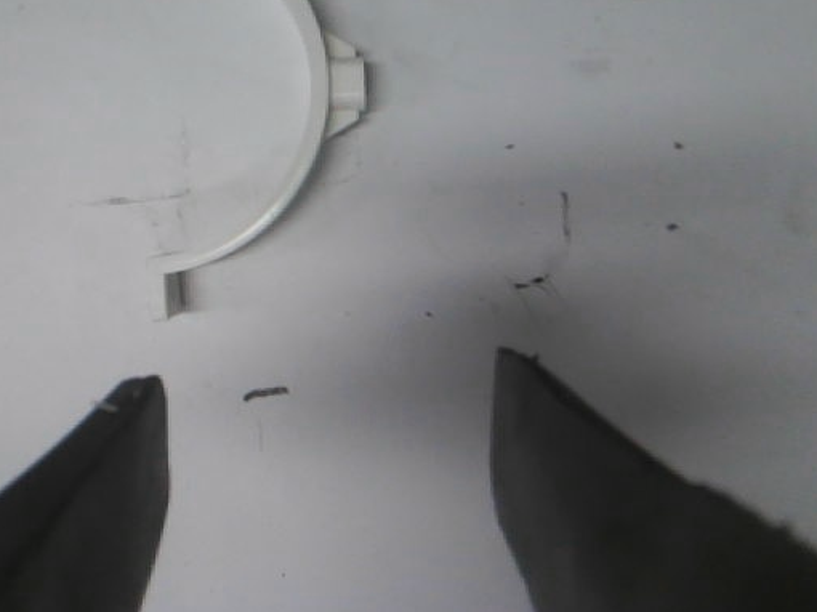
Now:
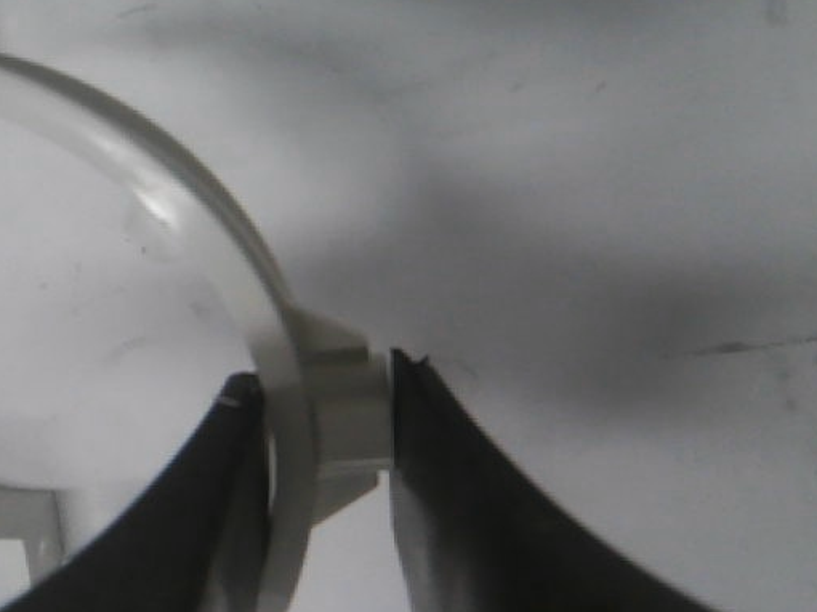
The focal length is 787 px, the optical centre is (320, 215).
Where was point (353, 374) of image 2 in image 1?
moved
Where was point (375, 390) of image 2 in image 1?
moved
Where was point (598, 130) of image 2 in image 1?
[24, 36]
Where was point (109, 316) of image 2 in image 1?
out of view
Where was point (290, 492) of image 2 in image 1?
moved
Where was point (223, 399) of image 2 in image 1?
on the gripper
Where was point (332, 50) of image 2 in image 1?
out of view
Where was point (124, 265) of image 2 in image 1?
out of view
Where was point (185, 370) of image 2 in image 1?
out of view
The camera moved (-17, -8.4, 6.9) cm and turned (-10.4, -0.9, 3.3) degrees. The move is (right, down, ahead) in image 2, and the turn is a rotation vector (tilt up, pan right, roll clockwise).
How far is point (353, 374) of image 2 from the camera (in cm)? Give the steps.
In image 1: it moved, so can't triangulate
Depth by eye ≈ 11.2 cm
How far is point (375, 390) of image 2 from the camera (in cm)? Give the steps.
In image 1: it moved, so can't triangulate
Depth by eye ≈ 11.1 cm
